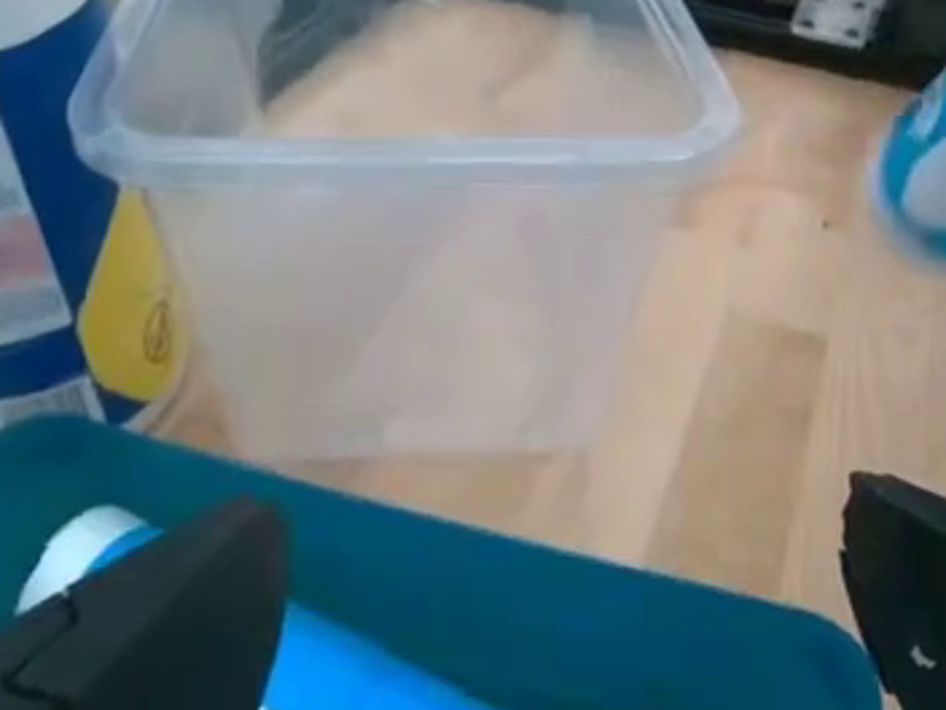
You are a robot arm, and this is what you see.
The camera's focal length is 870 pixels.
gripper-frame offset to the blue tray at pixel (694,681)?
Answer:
0.053 meters right, then 0.123 meters down, then 0.110 meters forward
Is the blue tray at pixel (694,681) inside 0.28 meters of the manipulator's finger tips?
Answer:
yes
